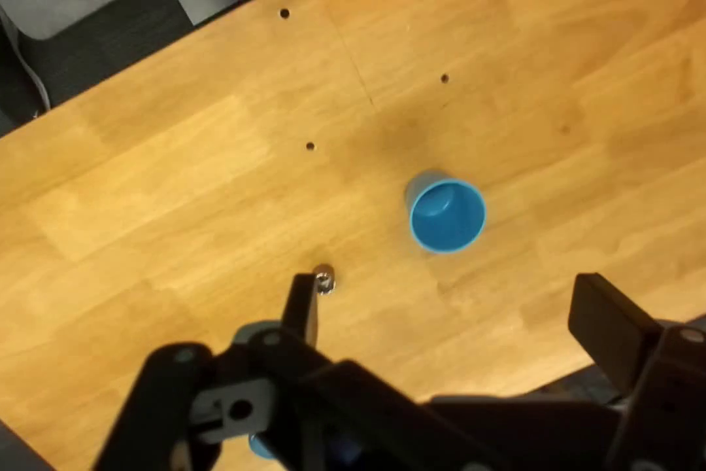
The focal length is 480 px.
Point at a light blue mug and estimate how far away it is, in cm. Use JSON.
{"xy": [446, 215], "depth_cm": 54.2}
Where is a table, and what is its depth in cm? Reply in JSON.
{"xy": [170, 176], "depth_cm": 52.3}
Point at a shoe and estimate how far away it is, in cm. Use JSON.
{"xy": [4, 79], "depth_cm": 114.9}
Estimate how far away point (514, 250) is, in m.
0.588
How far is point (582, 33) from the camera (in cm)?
50.0
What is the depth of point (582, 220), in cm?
58.0
